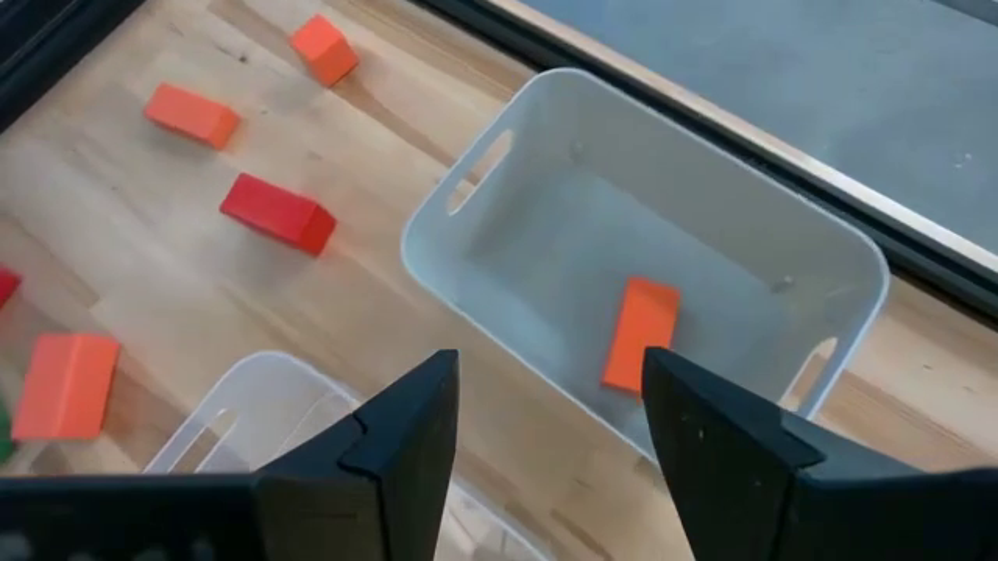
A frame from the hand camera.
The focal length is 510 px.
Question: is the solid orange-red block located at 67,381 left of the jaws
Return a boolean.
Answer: true

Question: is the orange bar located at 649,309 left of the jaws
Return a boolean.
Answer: false

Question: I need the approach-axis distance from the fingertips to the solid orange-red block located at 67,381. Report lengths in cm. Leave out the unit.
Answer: 15.7

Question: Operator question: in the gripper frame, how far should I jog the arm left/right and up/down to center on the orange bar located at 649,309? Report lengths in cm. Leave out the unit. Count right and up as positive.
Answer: 6.6, -5.4

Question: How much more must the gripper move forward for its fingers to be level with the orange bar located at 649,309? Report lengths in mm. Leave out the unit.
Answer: 156

